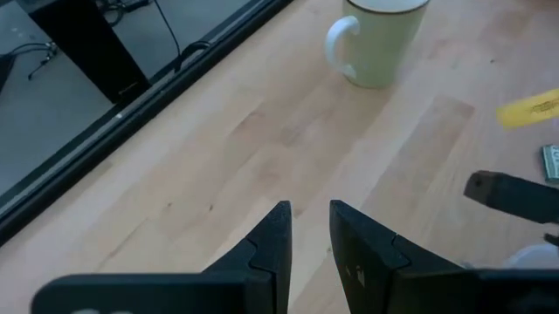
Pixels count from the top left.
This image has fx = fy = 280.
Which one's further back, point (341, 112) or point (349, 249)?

point (341, 112)

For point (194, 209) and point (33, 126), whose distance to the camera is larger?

point (33, 126)

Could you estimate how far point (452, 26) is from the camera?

~44 centimetres

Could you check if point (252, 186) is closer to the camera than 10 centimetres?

no

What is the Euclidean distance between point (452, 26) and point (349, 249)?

~49 centimetres

